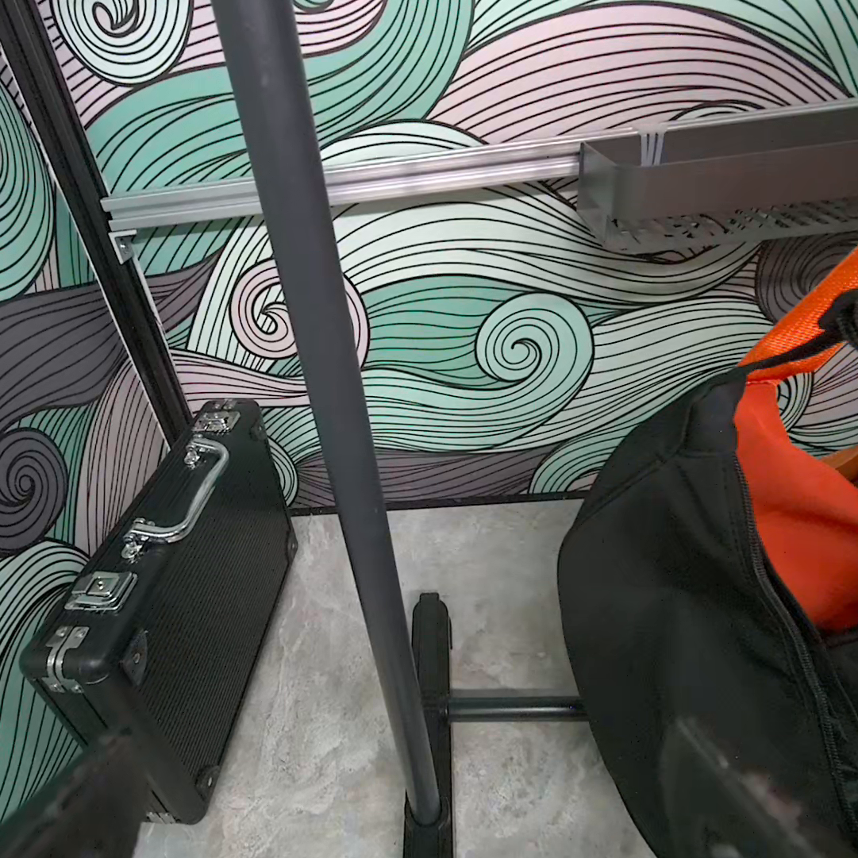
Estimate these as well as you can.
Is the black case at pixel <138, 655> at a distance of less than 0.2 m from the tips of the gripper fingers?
no
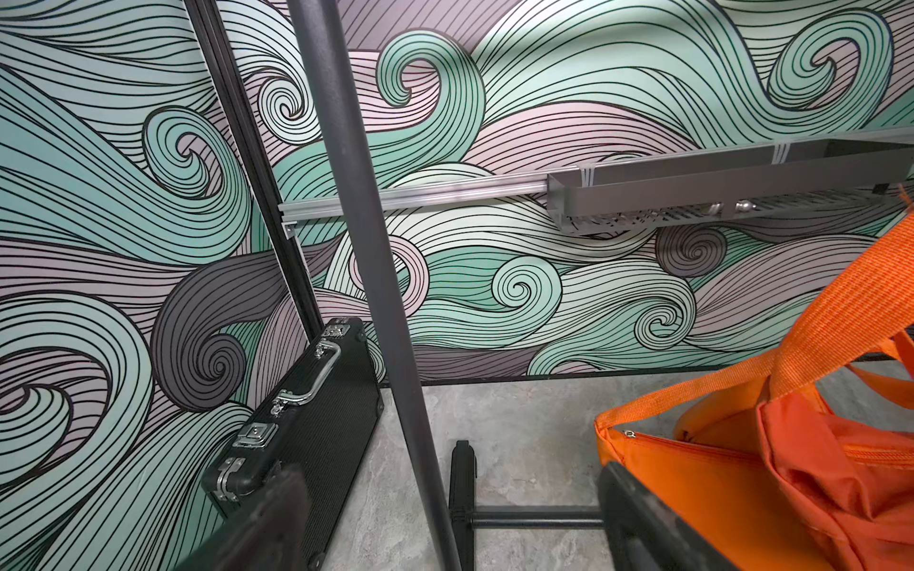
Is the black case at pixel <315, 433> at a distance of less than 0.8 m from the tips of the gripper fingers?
yes
